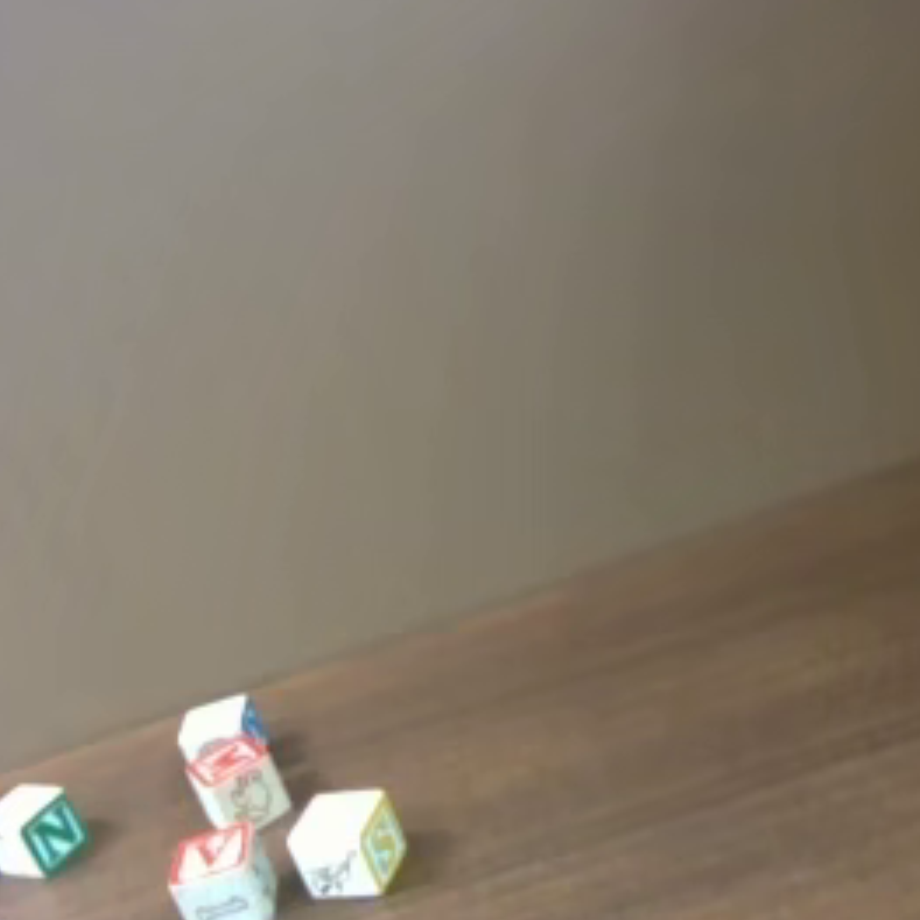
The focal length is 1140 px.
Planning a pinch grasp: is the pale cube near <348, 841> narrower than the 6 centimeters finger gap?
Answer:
Yep.
